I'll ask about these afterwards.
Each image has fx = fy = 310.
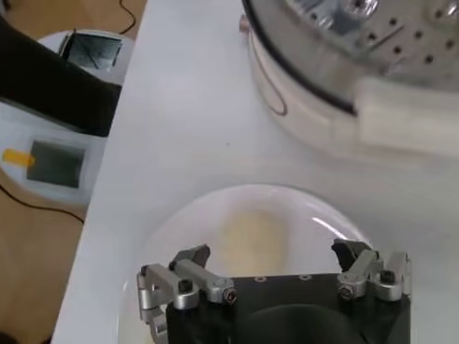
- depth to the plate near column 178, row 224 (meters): 0.366
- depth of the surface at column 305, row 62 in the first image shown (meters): 0.241
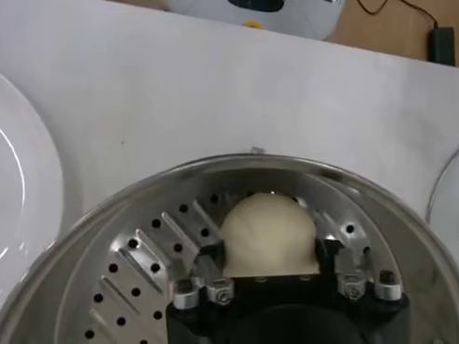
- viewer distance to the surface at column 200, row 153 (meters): 0.383
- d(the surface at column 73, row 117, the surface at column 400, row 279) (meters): 0.374
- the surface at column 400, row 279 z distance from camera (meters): 0.240
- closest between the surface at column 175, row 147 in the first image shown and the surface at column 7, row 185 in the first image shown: surface at column 175, row 147 in the first image shown
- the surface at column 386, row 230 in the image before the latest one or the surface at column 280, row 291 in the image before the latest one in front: surface at column 280, row 291 in the image before the latest one
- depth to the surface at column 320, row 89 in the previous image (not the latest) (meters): 0.246
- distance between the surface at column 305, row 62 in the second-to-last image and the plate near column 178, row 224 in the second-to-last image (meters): 0.228
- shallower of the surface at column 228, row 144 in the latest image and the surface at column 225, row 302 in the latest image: surface at column 225, row 302 in the latest image
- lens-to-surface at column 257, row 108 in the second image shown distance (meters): 0.385
